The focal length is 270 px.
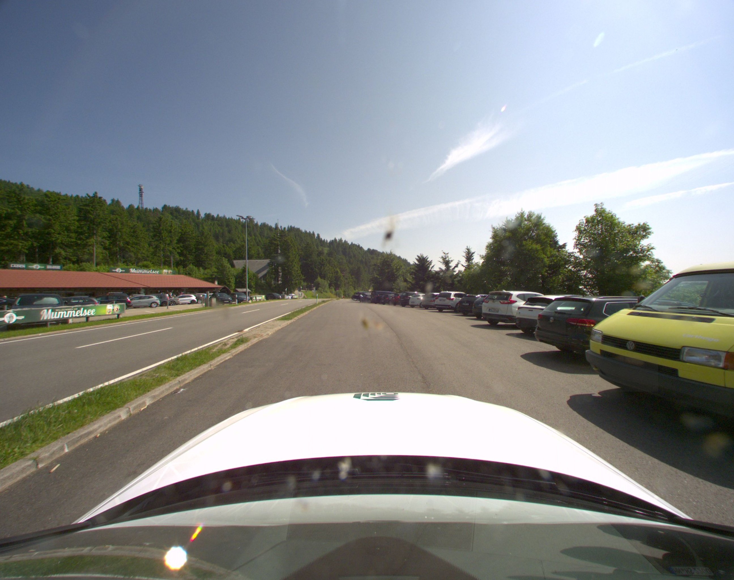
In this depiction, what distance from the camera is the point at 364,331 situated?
10.2m

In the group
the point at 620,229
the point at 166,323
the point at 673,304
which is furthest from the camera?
the point at 620,229

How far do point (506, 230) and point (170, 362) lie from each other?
83.0 ft

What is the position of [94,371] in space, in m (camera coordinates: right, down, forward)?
(-5.22, 1.55, 5.17)

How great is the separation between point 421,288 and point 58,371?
40475 millimetres

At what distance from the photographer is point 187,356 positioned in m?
5.63

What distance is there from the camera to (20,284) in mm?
41119

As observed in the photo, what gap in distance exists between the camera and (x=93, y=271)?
57797mm

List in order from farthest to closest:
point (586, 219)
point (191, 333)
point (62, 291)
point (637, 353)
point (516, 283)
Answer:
point (62, 291)
point (516, 283)
point (586, 219)
point (191, 333)
point (637, 353)

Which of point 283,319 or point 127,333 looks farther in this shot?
point 283,319

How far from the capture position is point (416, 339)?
8.47 metres

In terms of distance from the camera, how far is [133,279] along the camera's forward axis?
5415 cm

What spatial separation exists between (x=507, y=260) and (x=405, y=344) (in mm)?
21509

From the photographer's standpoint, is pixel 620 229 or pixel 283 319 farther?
pixel 620 229

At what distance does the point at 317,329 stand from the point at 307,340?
8.04 feet

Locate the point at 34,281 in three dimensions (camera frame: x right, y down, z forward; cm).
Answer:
(-5264, -103, 4279)

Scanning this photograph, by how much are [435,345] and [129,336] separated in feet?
33.6

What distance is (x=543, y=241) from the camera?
22755mm

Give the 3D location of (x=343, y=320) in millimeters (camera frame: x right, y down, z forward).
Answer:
(-1530, 1642, 14395)

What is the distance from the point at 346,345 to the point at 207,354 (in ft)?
10.7

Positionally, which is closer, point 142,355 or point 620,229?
point 142,355

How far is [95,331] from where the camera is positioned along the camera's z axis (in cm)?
1116

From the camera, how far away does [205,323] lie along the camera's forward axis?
13.3 metres
